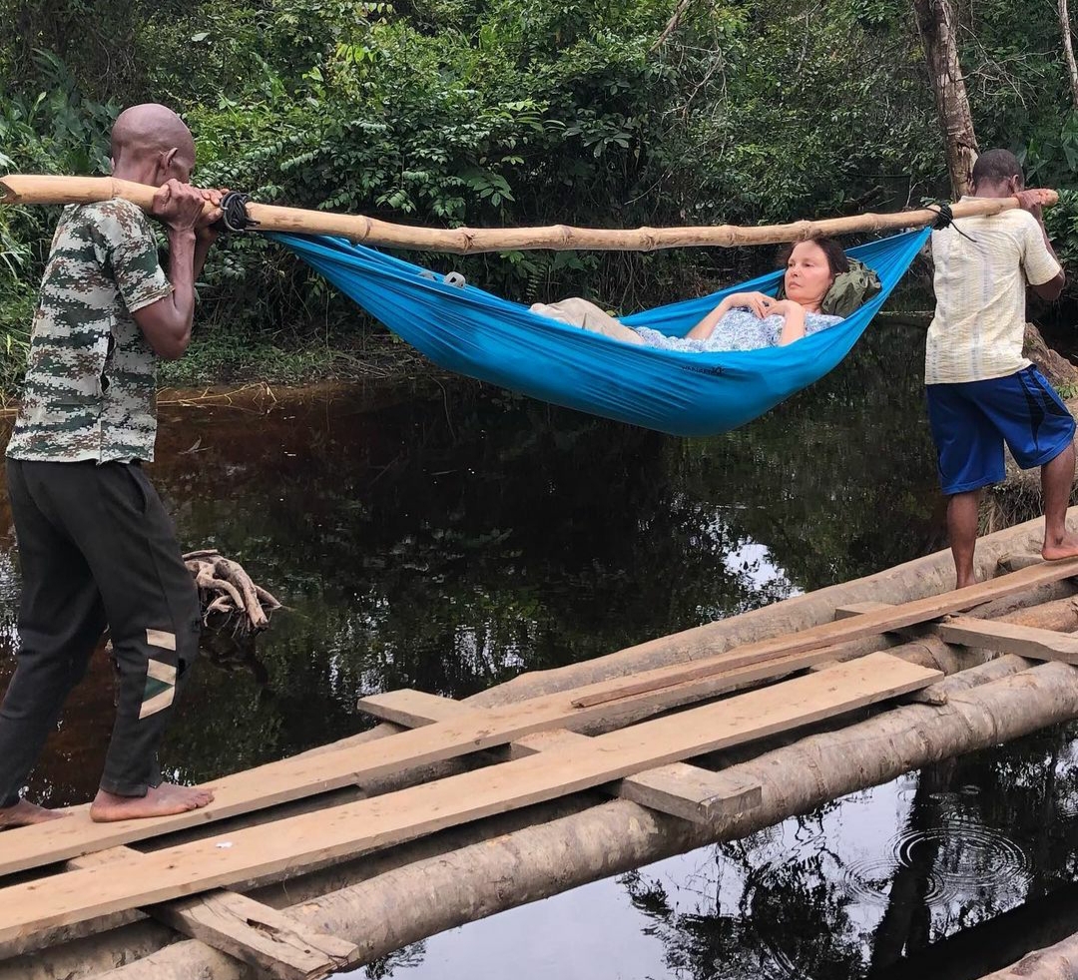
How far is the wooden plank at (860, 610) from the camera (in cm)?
320.1
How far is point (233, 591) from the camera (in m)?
4.430
